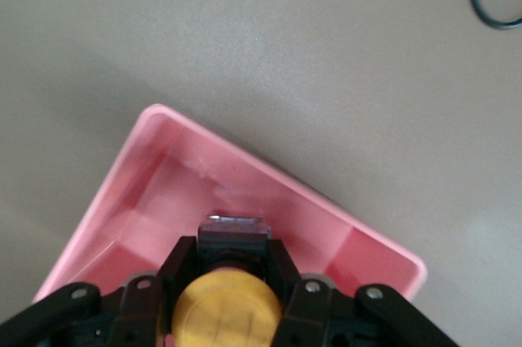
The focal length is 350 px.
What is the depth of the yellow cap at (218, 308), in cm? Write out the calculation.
Actual size ≈ 3.7 cm
Edges: (175, 308), (280, 308)
Size in pixels = 280 - 175 = 105 px
Distance = focal length · actual size / size in pixels = 350 · 3.7 / 105 = 12.3 cm
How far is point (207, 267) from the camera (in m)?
0.149
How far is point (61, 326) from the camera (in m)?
0.100
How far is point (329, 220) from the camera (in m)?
0.223
